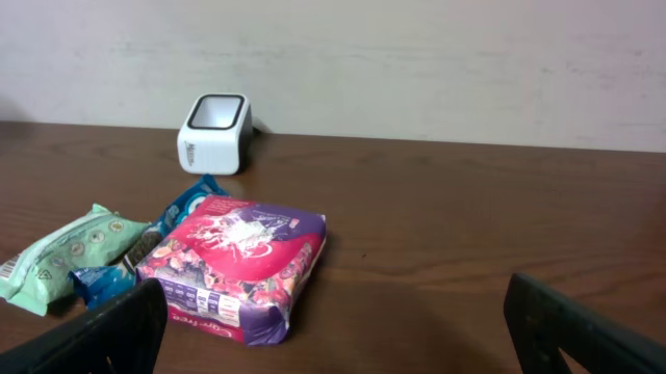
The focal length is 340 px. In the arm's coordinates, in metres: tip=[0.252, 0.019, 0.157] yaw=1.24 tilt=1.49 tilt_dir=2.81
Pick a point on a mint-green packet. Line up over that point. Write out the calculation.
Mint-green packet: at (91, 242)
Where the gripper would land: below the image
Gap right in the image ≈ -0.226 m
Gap up in the image ≈ 0.179 m
Image right, in the arm's axes = (cos(yaw), sin(yaw)) = (cos(1.24), sin(1.24)) = (0.325, 0.946)
Image up, in the arm's axes = (-sin(yaw), cos(yaw)) = (-0.946, 0.325)
Move = gap right × image right + gap up × image up = -0.226 × (0.325, 0.946) + 0.179 × (-0.946, 0.325) = (-0.243, -0.156) m
Goal = tip + move = (0.252, 0.019) + (-0.243, -0.156) = (0.009, -0.137) m
Distance to move = √((-0.243)² + (-0.156)²) = 0.289 m
Already lined up (within 0.02 m)? 0.289 ≥ 0.02, so no
